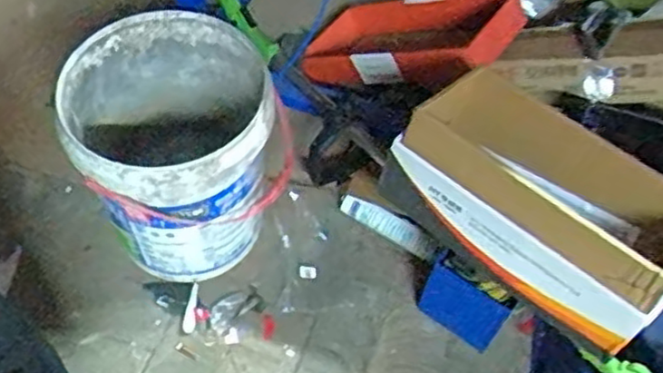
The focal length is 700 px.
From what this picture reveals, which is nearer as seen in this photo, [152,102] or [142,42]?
[142,42]

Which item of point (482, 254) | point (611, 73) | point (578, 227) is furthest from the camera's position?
point (611, 73)

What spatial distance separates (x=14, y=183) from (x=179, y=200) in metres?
0.60

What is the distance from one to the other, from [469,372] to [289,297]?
1.047ft

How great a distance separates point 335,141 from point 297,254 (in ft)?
0.69

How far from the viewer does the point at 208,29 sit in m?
1.09

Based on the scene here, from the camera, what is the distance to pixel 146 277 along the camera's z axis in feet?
4.00

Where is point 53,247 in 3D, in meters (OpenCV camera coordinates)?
(-0.523, 0.115, 1.279)

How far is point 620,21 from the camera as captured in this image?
1.25 meters

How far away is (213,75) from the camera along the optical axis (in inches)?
45.89

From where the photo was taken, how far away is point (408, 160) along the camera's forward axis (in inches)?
40.52

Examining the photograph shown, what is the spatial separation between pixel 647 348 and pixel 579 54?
0.51m

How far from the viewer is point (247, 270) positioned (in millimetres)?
1239

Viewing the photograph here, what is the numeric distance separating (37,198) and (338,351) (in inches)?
26.52

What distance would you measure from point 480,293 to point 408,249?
8.05 inches

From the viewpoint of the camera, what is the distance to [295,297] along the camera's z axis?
47.73 inches

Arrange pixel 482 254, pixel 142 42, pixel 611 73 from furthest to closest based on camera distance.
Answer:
pixel 611 73 → pixel 142 42 → pixel 482 254

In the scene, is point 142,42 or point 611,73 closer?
point 142,42

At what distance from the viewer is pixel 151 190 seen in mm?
937

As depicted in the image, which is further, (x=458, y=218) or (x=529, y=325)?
(x=529, y=325)

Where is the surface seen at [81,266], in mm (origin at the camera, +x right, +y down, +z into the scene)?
(-462, 147, 1255)

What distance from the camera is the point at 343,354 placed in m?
1.17

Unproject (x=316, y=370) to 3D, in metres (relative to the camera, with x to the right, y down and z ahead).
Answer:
(-0.026, 0.301, 1.146)
